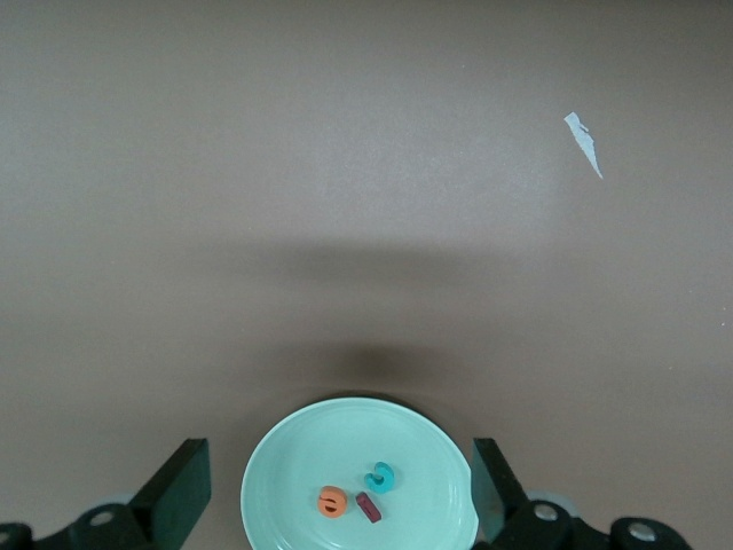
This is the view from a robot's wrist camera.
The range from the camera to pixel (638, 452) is 0.37 meters.
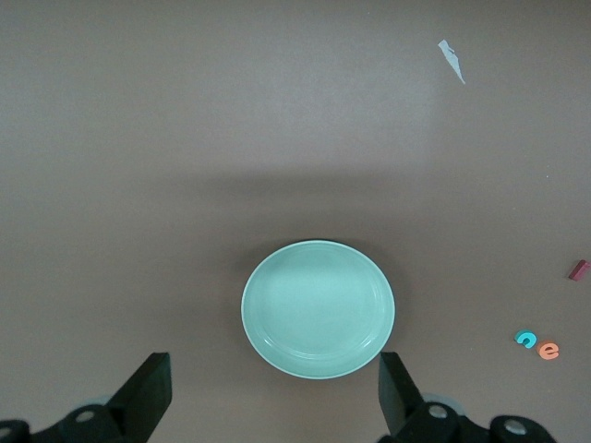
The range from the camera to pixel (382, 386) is 0.14 meters.
